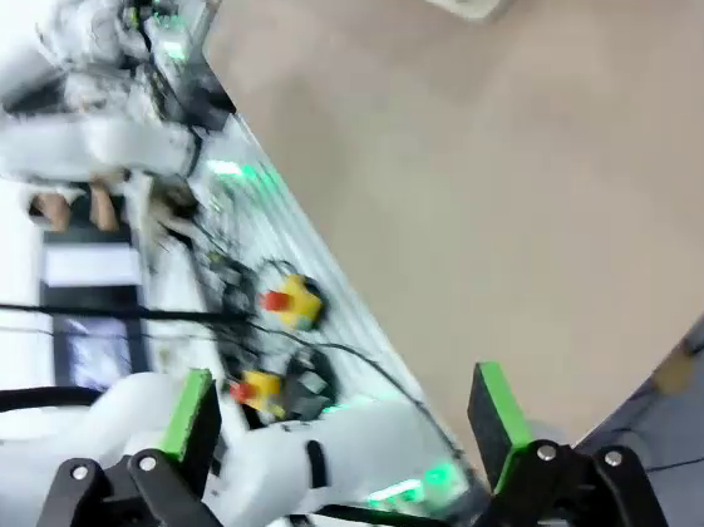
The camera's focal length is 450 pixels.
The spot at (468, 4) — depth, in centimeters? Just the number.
37.9

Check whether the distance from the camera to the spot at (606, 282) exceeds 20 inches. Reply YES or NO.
NO.

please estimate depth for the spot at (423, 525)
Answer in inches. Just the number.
21.5

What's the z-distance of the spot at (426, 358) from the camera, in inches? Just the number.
16.4

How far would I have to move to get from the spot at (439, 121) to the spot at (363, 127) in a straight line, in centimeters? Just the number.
12.1

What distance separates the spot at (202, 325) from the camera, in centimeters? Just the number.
118.1

